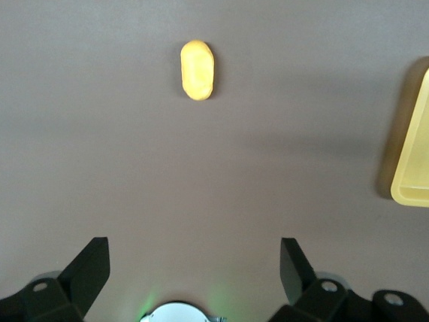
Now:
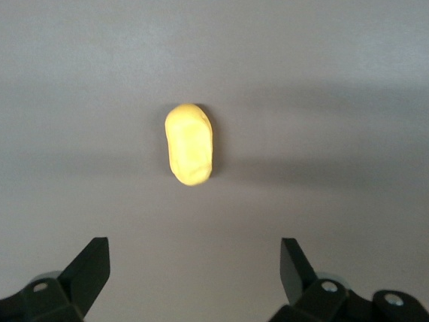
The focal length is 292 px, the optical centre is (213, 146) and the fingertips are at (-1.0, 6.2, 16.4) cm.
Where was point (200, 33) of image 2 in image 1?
out of view
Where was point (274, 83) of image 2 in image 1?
[260, 28]
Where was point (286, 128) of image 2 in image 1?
[268, 62]
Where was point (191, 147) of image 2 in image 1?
[199, 70]
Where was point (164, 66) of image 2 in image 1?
[180, 12]
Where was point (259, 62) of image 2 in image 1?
[250, 12]
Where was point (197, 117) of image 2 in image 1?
[204, 49]
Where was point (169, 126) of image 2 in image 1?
[183, 55]
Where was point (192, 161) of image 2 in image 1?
[199, 81]
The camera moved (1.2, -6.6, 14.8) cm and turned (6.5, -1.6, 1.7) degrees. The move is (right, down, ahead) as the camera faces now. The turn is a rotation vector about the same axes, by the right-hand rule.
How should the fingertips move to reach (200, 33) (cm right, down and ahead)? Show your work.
Match in image 1: out of view, so can't triangulate
Estimated depth: about 33.6 cm
Right of the camera = (x - centre x) * depth / focal length = (200 - 213) * 33.6 / 292 = -1.5 cm
Down from the camera = (y - centre y) * depth / focal length = (33 - 146) * 33.6 / 292 = -13.0 cm
Offset = (right, down, depth) - fingertips = (-1.5, -13.0, 33.6) - (-1.0, 6.2, 16.4) = (-0.5, -19.2, 17.2) cm
Between the fingers? no
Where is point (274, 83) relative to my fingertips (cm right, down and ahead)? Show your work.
Match in image 1: (260, 28)
Lens distortion: small
Corrected for the turn = (260, 28) rotated by (-6.5, 1.6, -1.7) degrees = (264, 63)
Parallax in y = 63 - 83 = -20 px
Pixels from centre = 63 - 146 = -83 px
Depth = (focal length * move down - pixels from centre * move ahead) / parallax = (292 * (-6.6) - (-83) * 14.8) / (-20) = (-1927.2 - (-1228.4)) / (-20) = -698.8 / (-20) = 34.9 cm
Right of the camera = (x - centre x) * depth / focal length = (274 - 213) * 34.9 / 292 = 7.3 cm
Down from the camera = (y - centre y) * depth / focal length = (83 - 146) * 34.9 / 292 = -7.5 cm
Offset = (right, down, depth) - fingertips = (7.3, -7.5, 34.9) - (-1.0, 6.2, 16.4) = (8.3, -13.7, 18.5) cm
Between the fingers? no
